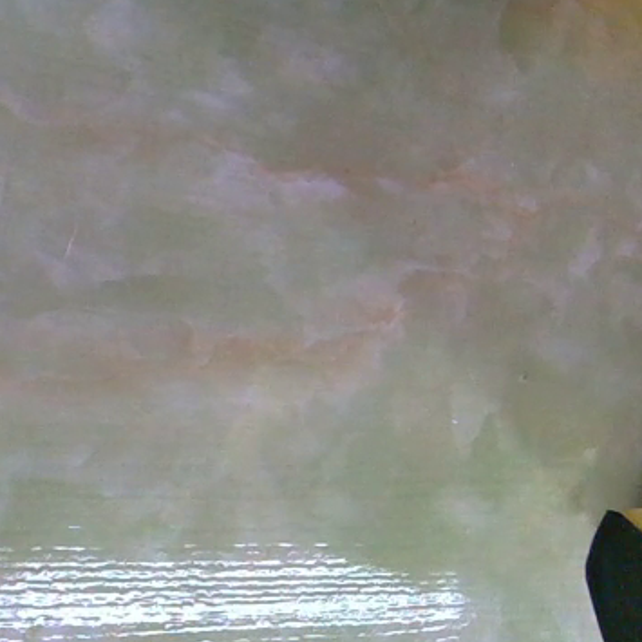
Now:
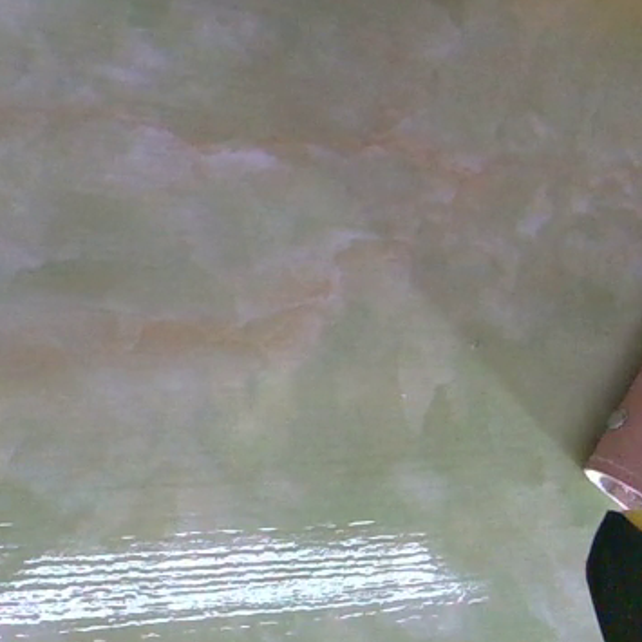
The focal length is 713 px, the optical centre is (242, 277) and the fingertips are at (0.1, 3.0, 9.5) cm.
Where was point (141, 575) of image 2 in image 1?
[200, 584]
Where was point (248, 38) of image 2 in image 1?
[329, 74]
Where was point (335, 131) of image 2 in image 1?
[405, 166]
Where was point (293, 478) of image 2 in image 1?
[348, 496]
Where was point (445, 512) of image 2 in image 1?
[488, 536]
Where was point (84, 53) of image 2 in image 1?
[176, 78]
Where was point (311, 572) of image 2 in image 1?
[359, 588]
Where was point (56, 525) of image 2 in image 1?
[123, 530]
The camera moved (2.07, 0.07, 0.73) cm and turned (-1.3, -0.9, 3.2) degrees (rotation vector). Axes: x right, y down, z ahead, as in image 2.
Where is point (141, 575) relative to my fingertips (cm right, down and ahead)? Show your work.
Match in image 1: (200, 584)
Lens distortion: small
With the camera's turn undone = (200, 584) rotated by (1.3, 0.9, -3.2) degrees = (228, 566)
Parallax in x = 228 - 141 = 87 px
Pixels from centre = 228 - 242 = -14 px
Depth = (focal length * move right - pixels from centre * move ahead) / parallax = (713 * 2.07 - (-14) * 0.73) / 87 = (1475.91 - (-10.22)) / 87 = 1486.13 / 87 = 17.1 cm
Right of the camera = (x - centre x) * depth / focal length = (141 - 242) * 17.1 / 713 = -2.4 cm
Down from the camera = (y - centre y) * depth / focal length = (575 - 277) * 17.1 / 713 = 7.1 cm
Offset = (right, down, depth) - fingertips = (-2.4, 7.1, 17.1) - (0.1, 3.0, 9.5) = (-2.5, 4.1, 7.6) cm
Between the fingers? no
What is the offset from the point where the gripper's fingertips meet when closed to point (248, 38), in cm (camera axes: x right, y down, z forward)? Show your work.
Match in image 1: (329, 74)
Lens distortion: small
With the camera's turn undone = (329, 74) rotated by (1.3, 0.9, -3.2) degrees = (329, 51)
Parallax in x = 329 - 248 = 81 px
Pixels from centre = 329 - 242 = 87 px
Depth = (focal length * move right - pixels from centre * move ahead) / parallax = (713 * 2.07 - 87 * 0.73) / 81 = (1475.91 - 63.51) / 81 = 1412.4 / 81 = 17.4 cm
Right of the camera = (x - centre x) * depth / focal length = (248 - 242) * 17.4 / 713 = 0.1 cm
Down from the camera = (y - centre y) * depth / focal length = (38 - 277) * 17.4 / 713 = -5.8 cm
Offset = (right, down, depth) - fingertips = (0.1, -5.8, 17.4) - (0.1, 3.0, 9.5) = (0.0, -8.8, 7.9) cm
Between the fingers? no
